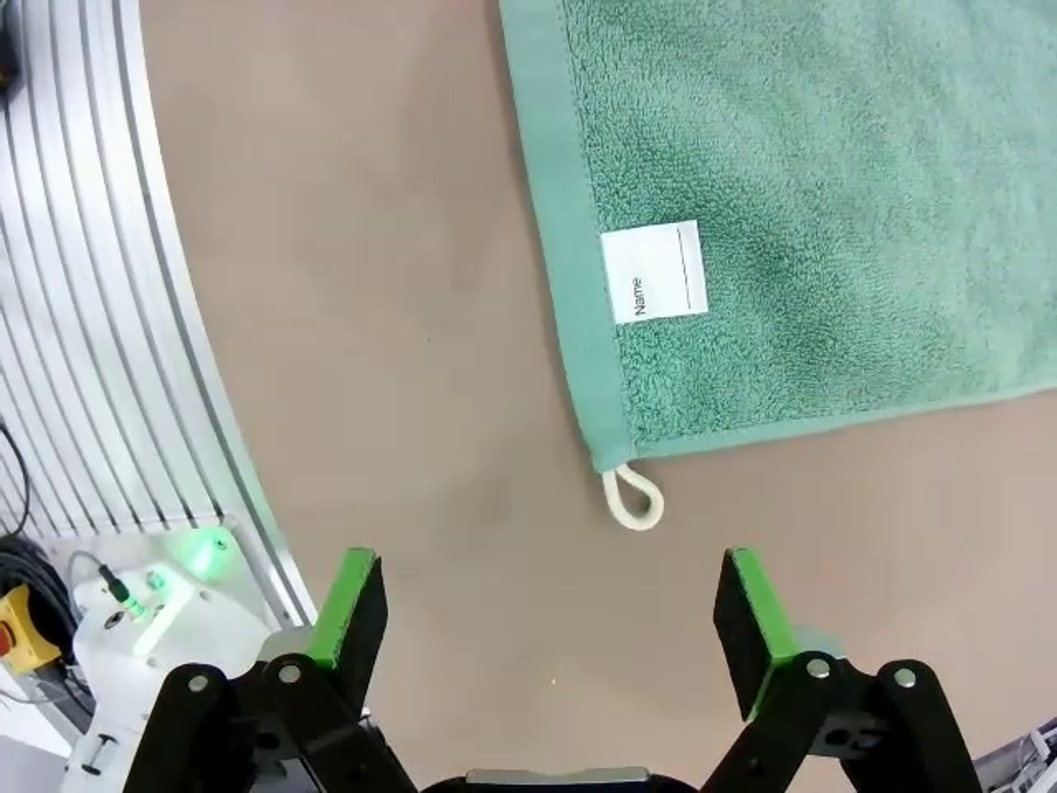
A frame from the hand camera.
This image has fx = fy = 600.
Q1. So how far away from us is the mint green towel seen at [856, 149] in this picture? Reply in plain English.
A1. In this image, the depth of the mint green towel seen at [856, 149] is roughly 0.170 m.

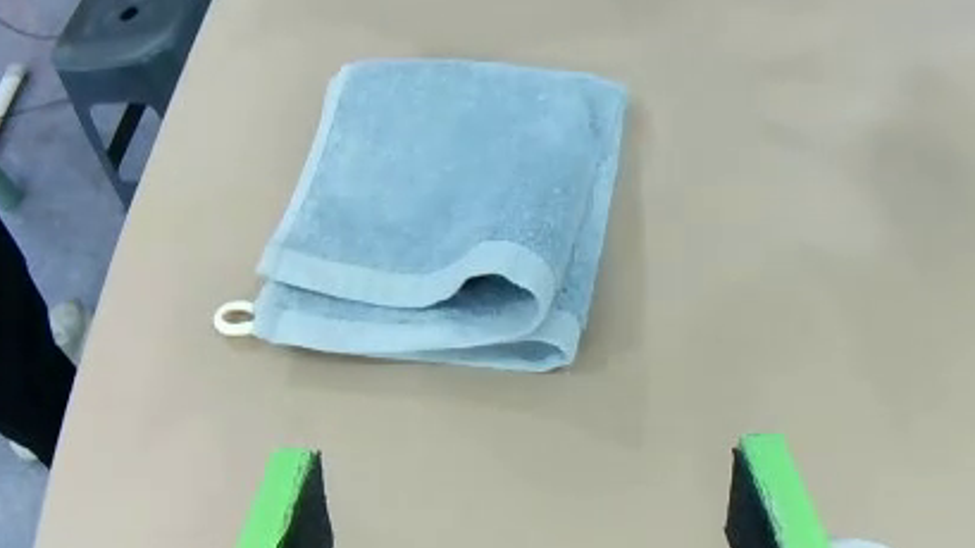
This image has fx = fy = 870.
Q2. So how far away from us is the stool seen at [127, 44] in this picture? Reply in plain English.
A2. In this image, the depth of the stool seen at [127, 44] is roughly 1.289 m.

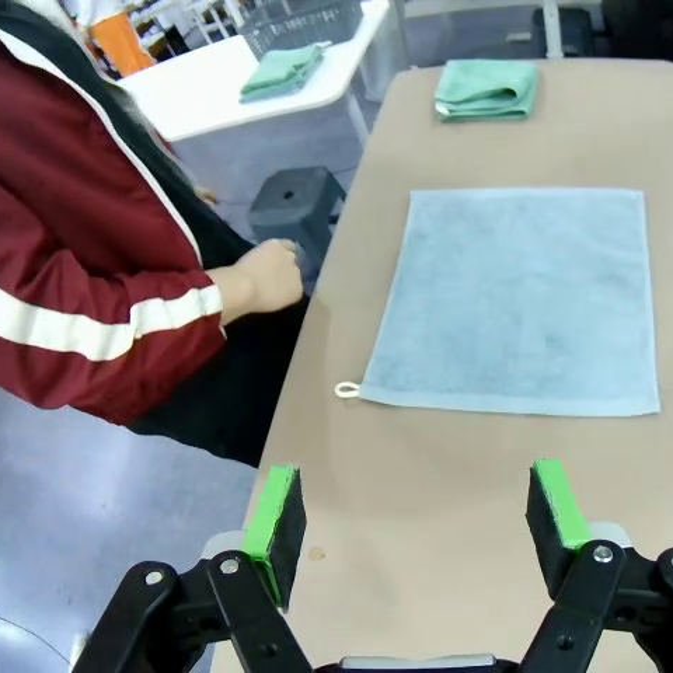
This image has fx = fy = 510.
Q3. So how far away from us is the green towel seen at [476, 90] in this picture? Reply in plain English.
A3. In this image, the depth of the green towel seen at [476, 90] is roughly 0.831 m.

